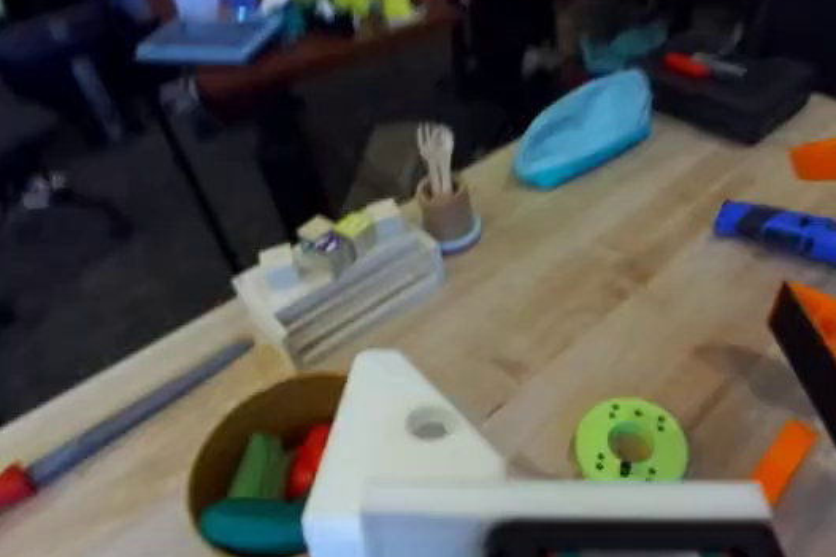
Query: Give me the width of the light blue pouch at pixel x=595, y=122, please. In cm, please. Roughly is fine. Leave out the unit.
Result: 10
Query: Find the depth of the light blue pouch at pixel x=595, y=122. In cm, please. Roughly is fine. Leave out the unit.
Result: 76
